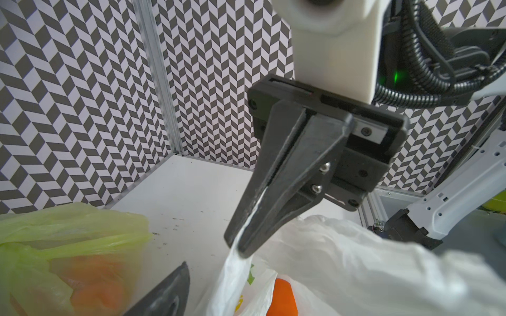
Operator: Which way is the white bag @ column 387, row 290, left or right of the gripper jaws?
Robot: right
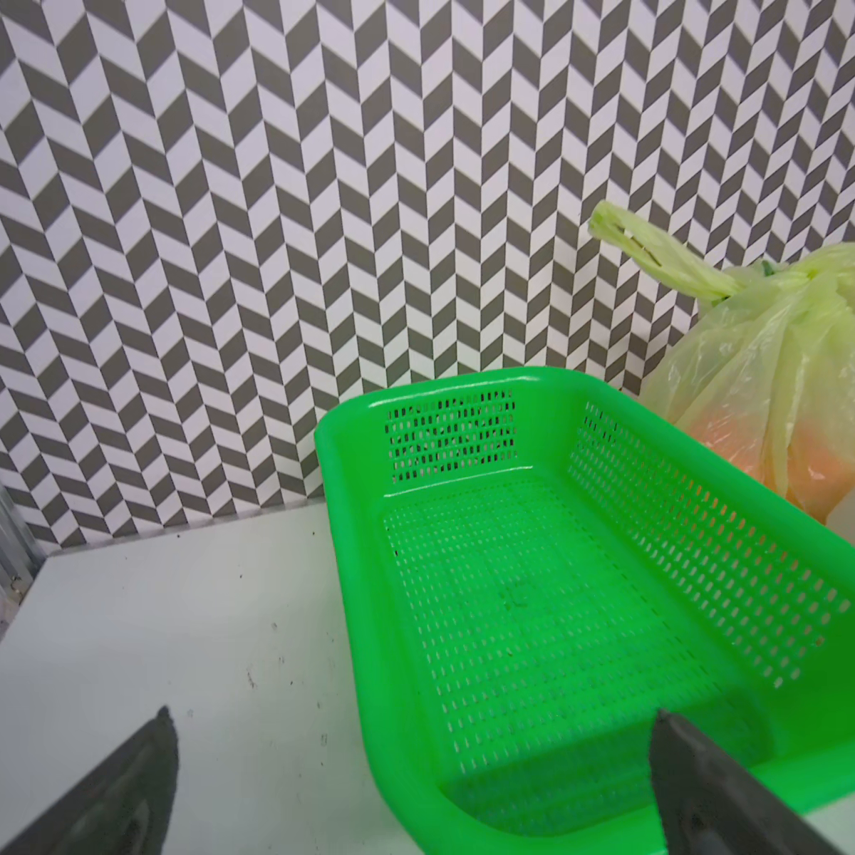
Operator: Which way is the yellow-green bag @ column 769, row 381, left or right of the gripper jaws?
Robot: right
